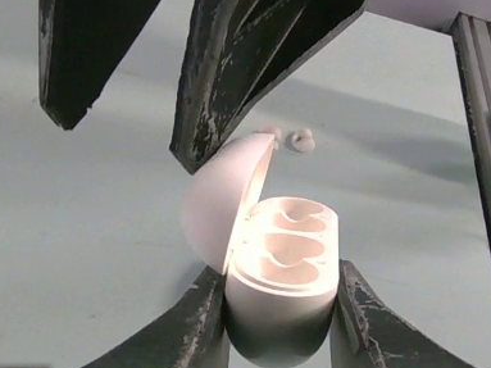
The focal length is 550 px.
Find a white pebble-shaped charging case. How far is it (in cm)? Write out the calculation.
Location: (266, 240)
Opposite edges: (226, 145), (315, 348)
Size in the image = sqrt((315 - 226)**2 + (348 - 145)**2) = 222 px
Actual size ~ 5.1 cm
Distance from the camera = focal length * actual size / size in the image = 550 * 5.1 / 222 = 12.6 cm
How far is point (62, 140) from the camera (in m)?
0.49
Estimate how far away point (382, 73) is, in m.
0.68
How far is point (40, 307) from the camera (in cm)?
39.8
